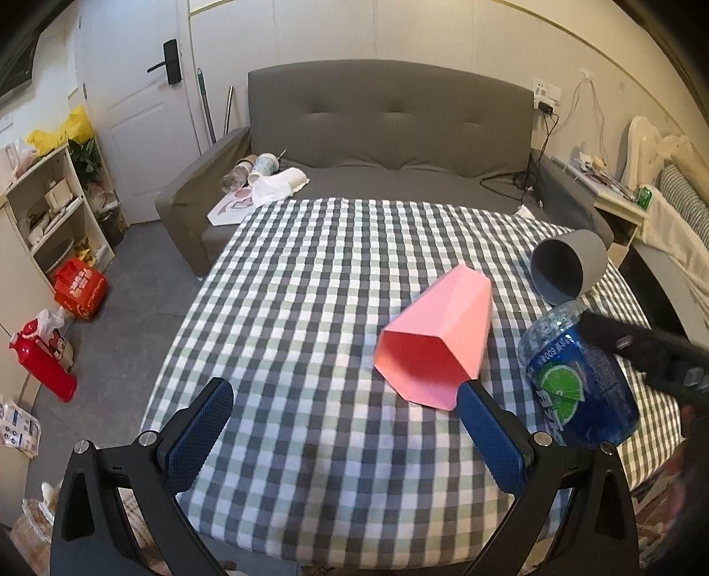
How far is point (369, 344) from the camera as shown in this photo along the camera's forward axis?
8.18 inches

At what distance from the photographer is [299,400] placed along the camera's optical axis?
7.00 inches

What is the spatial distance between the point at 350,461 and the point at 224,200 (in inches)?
35.44

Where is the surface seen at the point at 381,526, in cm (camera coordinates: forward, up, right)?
(11.9, -13.0, 2.2)

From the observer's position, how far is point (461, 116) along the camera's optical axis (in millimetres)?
782

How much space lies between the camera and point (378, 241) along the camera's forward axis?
11.53 inches

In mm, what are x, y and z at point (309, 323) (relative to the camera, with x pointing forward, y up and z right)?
(222, -17, -28)

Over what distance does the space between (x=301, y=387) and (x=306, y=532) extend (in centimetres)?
10.1

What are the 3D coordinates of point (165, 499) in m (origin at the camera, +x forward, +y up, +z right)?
(0.041, -0.046, -0.042)

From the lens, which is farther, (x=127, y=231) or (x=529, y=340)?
(x=127, y=231)

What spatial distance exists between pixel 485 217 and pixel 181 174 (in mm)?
857

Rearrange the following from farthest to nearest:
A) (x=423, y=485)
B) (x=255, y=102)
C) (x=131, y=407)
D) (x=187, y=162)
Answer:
(x=187, y=162) → (x=255, y=102) → (x=131, y=407) → (x=423, y=485)

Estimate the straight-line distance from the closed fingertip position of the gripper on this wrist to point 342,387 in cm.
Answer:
5.8

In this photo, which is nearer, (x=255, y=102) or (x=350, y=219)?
(x=350, y=219)

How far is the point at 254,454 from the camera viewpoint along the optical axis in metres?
0.151

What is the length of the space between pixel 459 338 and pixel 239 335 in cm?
16.9

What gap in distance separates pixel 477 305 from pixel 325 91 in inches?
40.27

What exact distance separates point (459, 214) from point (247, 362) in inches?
12.53

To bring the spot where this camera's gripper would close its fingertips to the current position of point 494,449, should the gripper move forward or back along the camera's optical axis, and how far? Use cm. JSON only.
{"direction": "back", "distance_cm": 5.8}

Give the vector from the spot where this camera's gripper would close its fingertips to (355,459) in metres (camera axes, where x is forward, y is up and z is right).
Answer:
(0.019, -0.062, 0.007)

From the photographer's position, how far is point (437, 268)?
26.2cm

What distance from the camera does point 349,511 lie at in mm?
127

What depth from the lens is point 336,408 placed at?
6.83 inches

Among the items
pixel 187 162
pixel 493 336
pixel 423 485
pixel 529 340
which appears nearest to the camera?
pixel 423 485

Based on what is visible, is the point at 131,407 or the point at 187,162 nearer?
the point at 131,407

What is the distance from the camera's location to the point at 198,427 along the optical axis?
2.97 inches

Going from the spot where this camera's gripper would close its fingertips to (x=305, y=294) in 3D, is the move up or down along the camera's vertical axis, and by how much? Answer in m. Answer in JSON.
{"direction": "up", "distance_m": 0.043}
